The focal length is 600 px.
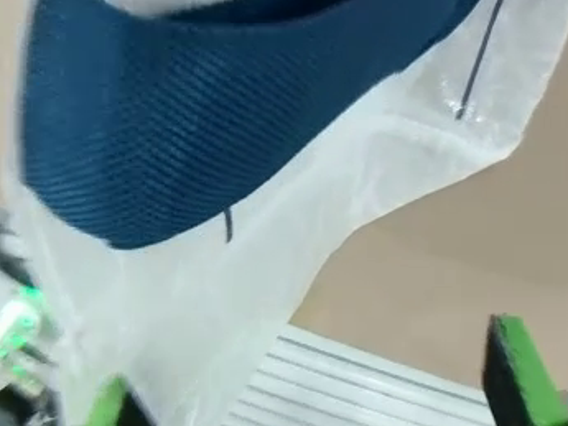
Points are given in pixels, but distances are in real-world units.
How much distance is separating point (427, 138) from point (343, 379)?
0.405 m

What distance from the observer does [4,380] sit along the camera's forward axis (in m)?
0.718

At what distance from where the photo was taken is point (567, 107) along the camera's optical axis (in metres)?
0.295

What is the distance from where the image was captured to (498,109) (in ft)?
1.001

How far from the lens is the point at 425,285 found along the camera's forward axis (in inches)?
14.76

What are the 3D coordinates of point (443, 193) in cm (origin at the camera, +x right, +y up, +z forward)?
(9.4, 1.2, 34.1)

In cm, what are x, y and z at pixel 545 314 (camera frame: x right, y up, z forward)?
(16.9, -6.7, 35.6)

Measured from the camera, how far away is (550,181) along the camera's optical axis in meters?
0.317

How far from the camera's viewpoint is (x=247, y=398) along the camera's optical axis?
71.4cm

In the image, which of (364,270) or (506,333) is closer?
(506,333)

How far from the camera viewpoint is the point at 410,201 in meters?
0.351

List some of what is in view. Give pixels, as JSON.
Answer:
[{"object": "bag", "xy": [325, 191]}]

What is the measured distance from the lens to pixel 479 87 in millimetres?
301

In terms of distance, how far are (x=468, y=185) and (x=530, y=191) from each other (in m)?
0.037

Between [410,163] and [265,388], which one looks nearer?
[410,163]

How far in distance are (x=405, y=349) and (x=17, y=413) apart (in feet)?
2.201

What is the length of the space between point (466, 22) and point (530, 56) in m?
0.039

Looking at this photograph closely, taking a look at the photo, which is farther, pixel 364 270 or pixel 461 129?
pixel 364 270
